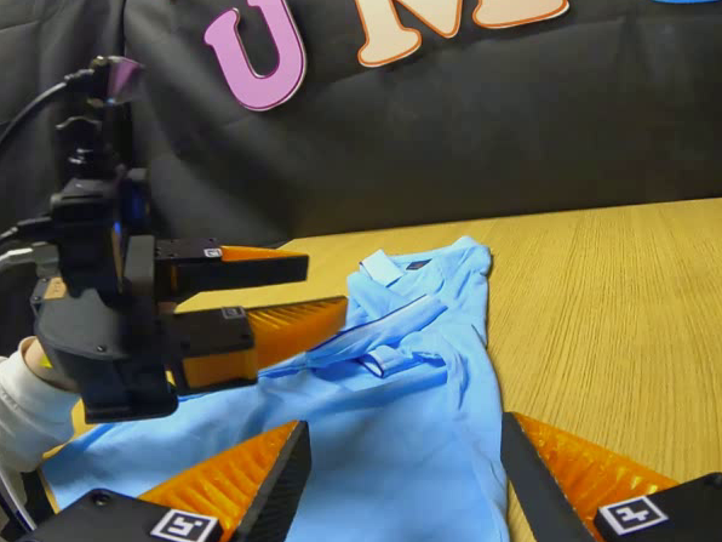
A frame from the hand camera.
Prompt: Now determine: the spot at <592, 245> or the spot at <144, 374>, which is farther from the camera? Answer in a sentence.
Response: That would be the spot at <592, 245>.

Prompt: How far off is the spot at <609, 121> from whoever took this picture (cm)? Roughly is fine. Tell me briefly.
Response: 43 centimetres or so.

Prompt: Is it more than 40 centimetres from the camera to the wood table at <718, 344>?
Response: No.

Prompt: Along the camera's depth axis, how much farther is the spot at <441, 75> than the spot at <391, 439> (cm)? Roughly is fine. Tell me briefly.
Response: About 28 centimetres further away.

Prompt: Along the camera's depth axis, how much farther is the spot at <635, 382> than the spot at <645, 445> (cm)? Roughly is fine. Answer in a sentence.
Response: My estimate is 5 centimetres.

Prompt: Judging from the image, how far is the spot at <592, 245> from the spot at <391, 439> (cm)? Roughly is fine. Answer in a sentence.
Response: My estimate is 36 centimetres.

